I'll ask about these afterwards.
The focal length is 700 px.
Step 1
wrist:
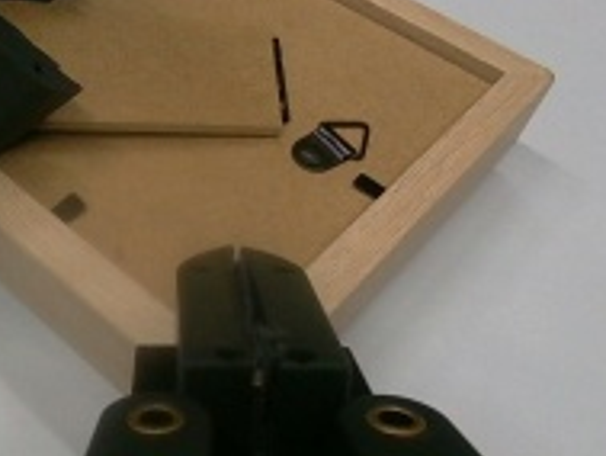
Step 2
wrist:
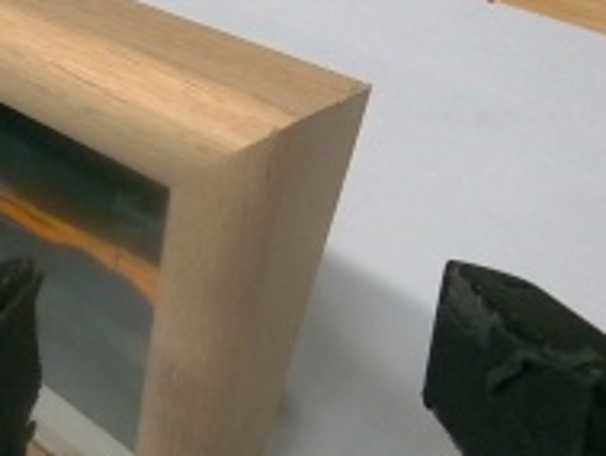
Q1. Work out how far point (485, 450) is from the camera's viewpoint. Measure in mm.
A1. ~86 millimeters

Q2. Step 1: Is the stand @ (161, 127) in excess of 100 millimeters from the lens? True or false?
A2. true

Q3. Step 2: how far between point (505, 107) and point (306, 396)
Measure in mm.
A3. ~142 millimeters

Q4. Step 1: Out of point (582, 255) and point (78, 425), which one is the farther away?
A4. point (582, 255)

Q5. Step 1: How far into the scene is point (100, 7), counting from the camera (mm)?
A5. ~168 millimeters

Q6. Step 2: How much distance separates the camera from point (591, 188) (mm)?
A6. ~254 millimeters

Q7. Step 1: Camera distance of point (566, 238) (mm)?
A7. ~188 millimeters

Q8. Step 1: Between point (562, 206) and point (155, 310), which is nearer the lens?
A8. point (155, 310)

